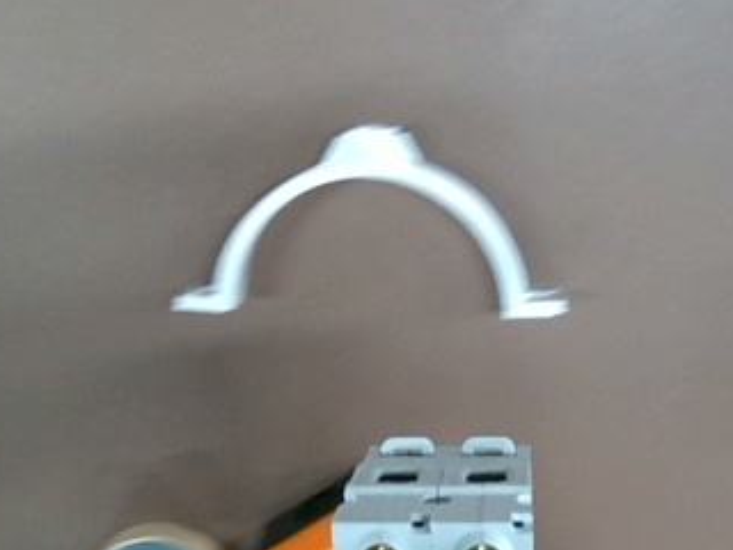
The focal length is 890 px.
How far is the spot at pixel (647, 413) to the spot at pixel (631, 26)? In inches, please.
6.4

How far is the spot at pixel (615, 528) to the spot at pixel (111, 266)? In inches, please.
9.7

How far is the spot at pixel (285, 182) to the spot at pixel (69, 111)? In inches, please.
3.5

